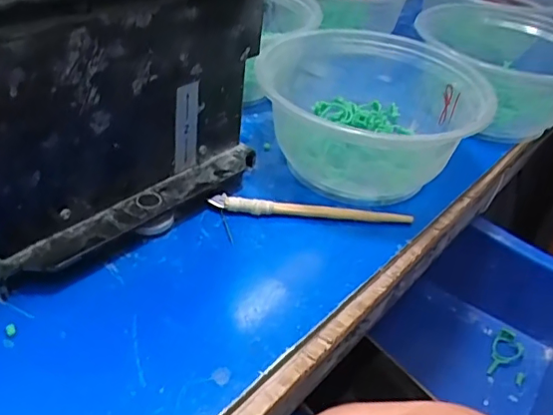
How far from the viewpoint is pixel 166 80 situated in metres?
0.26

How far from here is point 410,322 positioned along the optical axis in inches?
18.25

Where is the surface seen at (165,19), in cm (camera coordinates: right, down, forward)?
(-4.8, -8.1, 24.1)

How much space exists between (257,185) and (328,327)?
107 mm

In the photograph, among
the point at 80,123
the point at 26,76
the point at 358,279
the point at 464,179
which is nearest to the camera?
the point at 26,76

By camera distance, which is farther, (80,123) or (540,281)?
(540,281)

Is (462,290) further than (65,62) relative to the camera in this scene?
Yes

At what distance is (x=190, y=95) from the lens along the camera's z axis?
0.28 m

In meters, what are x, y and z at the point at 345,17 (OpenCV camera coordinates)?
(0.059, -0.162, 0.478)

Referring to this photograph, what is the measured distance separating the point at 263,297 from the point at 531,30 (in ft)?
1.06

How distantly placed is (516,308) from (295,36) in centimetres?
26.9

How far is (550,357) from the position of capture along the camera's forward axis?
1.426 ft

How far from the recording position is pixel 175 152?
297 mm

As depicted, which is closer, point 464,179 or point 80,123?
point 80,123

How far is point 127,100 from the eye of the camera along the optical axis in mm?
249

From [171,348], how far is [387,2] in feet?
1.12

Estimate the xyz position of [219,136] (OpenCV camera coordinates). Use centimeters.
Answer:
(-3.2, -4.1, 31.8)

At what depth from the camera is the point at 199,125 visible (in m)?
0.30

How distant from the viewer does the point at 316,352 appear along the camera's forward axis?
24.7 centimetres

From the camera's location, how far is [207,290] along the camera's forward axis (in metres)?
0.27

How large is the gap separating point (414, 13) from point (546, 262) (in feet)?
0.93

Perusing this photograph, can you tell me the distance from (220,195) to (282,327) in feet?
0.30

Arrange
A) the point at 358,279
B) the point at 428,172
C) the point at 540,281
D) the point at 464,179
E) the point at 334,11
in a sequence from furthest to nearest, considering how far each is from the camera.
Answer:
1. the point at 334,11
2. the point at 540,281
3. the point at 464,179
4. the point at 428,172
5. the point at 358,279
